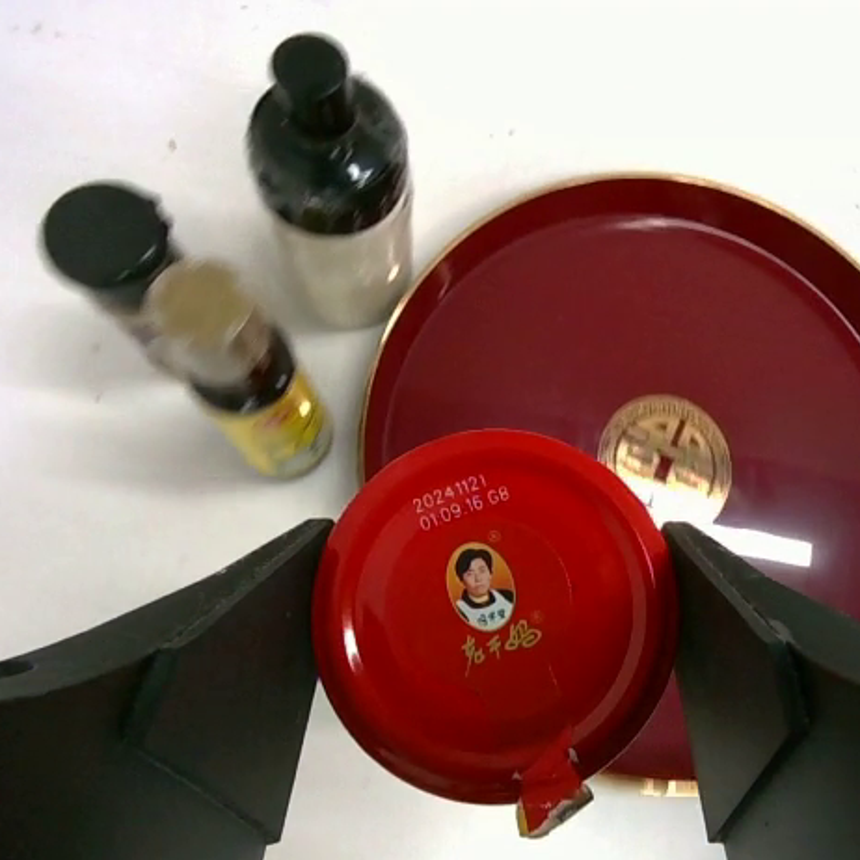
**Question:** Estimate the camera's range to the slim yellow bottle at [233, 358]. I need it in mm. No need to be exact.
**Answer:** 208 mm

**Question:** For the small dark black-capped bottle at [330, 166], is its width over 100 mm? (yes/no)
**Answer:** no

